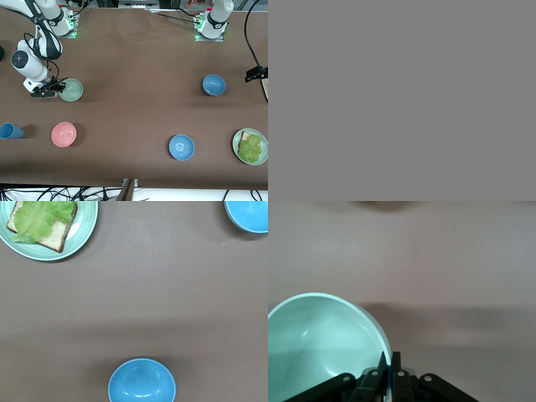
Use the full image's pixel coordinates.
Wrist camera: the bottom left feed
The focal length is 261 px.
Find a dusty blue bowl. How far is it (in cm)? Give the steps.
Position in the image: (141, 389)
Edge pixels: (108, 389), (175, 389)
Span in the image = 175 − 108 = 67 px
Actual span ≈ 13.5 cm
Distance from the camera = focal length × actual span ÷ span in the image = 261 × 13.5 ÷ 67 = 52.6 cm
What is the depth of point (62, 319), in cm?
53.4
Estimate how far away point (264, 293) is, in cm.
53.6
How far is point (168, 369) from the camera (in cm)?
56.4
